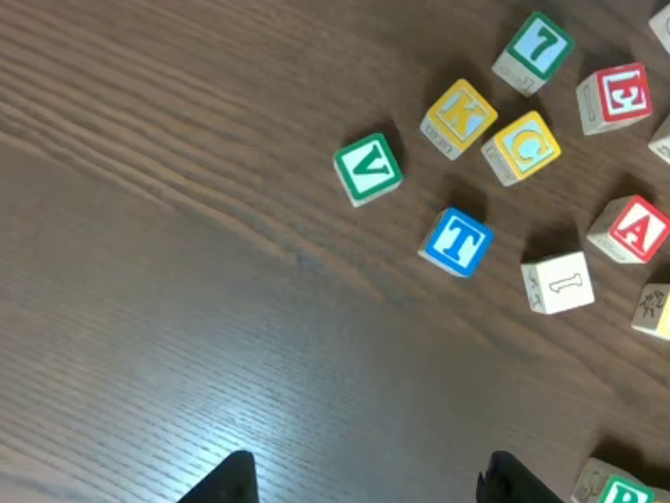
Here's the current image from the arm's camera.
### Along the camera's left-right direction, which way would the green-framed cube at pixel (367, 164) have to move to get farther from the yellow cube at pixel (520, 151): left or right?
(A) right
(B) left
(B) left

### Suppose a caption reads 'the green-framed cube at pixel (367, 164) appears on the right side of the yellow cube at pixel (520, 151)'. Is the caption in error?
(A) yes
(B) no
(A) yes

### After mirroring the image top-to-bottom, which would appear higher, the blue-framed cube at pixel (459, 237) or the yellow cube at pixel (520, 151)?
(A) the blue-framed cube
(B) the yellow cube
(A) the blue-framed cube

